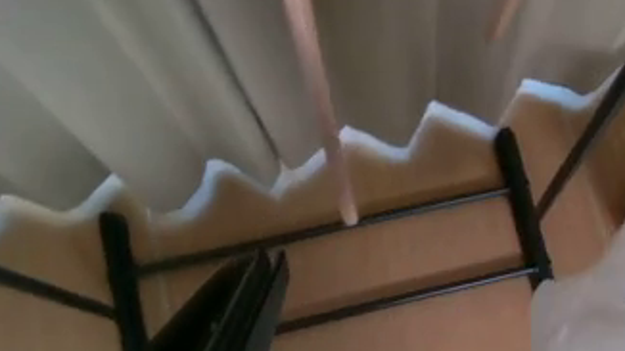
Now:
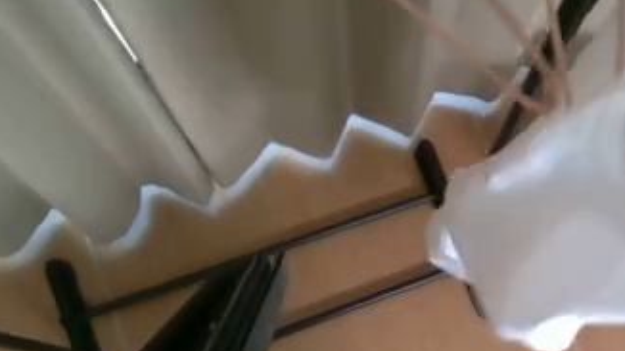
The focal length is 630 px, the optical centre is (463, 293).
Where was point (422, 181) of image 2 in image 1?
[499, 172]
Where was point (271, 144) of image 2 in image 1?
[344, 128]
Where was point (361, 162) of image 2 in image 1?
[437, 148]
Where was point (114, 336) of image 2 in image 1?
[157, 298]
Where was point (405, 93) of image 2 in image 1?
[491, 80]
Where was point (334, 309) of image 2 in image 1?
[387, 301]
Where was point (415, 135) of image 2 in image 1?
[497, 123]
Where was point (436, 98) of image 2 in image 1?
[524, 85]
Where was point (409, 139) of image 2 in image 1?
[491, 127]
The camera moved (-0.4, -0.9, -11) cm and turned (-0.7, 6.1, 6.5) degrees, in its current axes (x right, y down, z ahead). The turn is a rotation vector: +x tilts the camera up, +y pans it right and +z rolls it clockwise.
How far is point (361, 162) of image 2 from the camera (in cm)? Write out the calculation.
In image 1: (437, 148)
Lens distortion: small
With the camera's turn undone = (437, 148) rotated by (0.7, -6.1, -6.5) degrees = (352, 146)
Shift in y = 146 - 162 = -16 px
Pixels from centre = 146 - 293 = -147 px
Depth = (focal length · move down - pixels from centre · move ahead) / shift = (630 · (-0.9) - (-147) · (-11)) / (-16) = (-567 - 1617) / (-16) = -2184 / (-16) = 136.5 cm
